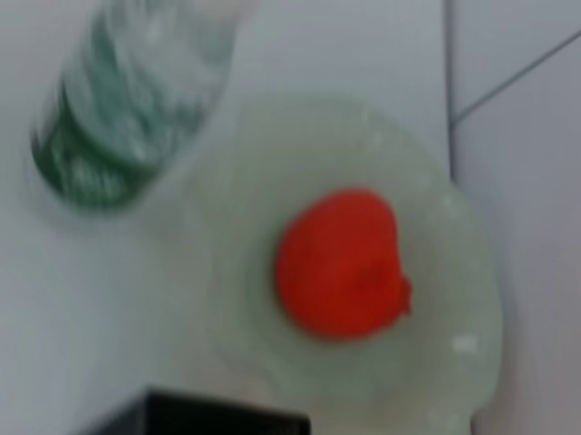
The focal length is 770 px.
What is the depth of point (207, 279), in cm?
43.2
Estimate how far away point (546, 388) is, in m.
0.461
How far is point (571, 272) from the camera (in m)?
0.463
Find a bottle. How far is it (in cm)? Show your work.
Pixel: (127, 108)
Opposite edges: (67, 62), (195, 135)
Size in pixels = √((195 - 67)² + (135 - 62)²) = 147 px
True size ≈ 6.1 cm
Distance = focal length · true size / size in pixels = 770 · 6.1 / 147 = 32.0 cm
